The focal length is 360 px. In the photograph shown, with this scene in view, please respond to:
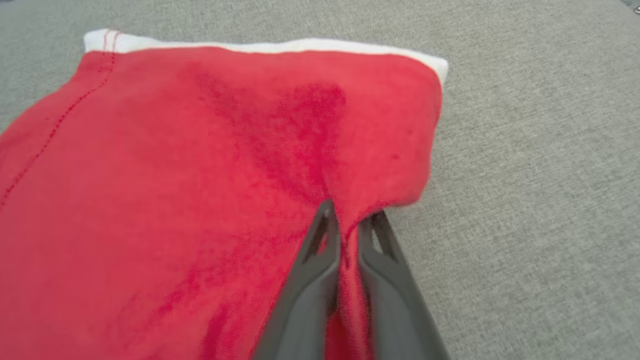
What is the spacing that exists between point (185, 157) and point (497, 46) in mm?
167

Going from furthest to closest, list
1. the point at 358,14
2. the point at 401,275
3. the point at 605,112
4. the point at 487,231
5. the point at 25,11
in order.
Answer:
1. the point at 25,11
2. the point at 358,14
3. the point at 605,112
4. the point at 487,231
5. the point at 401,275

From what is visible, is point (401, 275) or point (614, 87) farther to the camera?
point (614, 87)

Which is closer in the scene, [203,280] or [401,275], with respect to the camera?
[401,275]

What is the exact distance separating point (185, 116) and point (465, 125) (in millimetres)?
120

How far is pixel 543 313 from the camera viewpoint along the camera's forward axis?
0.405 feet

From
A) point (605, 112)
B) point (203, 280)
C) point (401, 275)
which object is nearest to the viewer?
point (401, 275)

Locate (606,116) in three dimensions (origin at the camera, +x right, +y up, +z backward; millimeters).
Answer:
(136, 30, -162)

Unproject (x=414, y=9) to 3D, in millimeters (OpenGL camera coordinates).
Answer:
(55, 99, -206)

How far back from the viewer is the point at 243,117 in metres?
0.125

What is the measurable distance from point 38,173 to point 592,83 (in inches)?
9.90

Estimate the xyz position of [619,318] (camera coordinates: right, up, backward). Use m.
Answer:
(0.107, -0.050, -0.121)

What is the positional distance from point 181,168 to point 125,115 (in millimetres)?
33

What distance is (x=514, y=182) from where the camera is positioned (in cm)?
14.8

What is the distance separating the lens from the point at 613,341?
11.8 cm

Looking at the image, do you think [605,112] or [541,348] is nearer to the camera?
[541,348]

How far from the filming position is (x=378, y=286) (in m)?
0.071

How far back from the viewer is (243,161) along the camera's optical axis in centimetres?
13.0

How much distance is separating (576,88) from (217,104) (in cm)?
17.0

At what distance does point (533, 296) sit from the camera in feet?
0.414

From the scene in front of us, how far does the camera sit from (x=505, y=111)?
166mm

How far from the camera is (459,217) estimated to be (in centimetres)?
14.1

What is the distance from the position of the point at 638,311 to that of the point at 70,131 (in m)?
0.226
